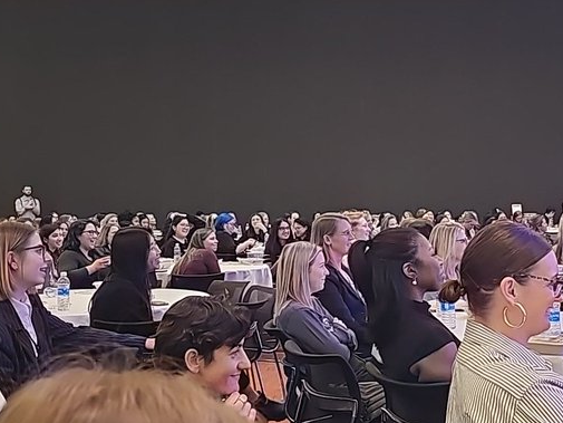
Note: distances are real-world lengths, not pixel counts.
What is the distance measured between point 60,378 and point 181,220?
41.0 feet

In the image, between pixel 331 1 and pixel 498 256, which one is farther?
pixel 331 1

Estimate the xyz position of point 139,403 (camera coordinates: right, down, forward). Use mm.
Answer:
(-107, 148, 732)

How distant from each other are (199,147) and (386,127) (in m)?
3.68

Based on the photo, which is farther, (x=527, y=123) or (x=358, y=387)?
(x=527, y=123)

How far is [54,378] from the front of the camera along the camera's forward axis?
78 centimetres

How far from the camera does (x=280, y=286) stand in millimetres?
4676

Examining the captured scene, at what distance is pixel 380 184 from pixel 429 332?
48.2 ft

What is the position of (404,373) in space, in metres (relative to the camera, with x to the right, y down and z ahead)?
(0.44, 0.59, 3.31)

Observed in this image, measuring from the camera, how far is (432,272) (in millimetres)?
3503

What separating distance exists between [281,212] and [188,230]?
17.7 feet

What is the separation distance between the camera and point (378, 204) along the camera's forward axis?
18.0 meters

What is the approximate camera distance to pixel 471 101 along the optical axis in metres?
17.8

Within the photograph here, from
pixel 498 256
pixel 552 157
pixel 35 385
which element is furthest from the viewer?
pixel 552 157

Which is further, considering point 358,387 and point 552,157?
point 552,157

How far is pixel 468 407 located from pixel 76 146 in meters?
17.0

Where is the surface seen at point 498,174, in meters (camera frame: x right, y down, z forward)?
(4.26, -0.72, 17.67)

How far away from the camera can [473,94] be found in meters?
17.8

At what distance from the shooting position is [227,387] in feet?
8.86

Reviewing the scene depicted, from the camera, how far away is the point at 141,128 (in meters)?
18.4

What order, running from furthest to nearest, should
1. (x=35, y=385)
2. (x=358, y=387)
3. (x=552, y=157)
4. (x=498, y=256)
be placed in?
(x=552, y=157), (x=358, y=387), (x=498, y=256), (x=35, y=385)

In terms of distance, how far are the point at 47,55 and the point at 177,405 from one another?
18.6m

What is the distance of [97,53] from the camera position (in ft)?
60.6
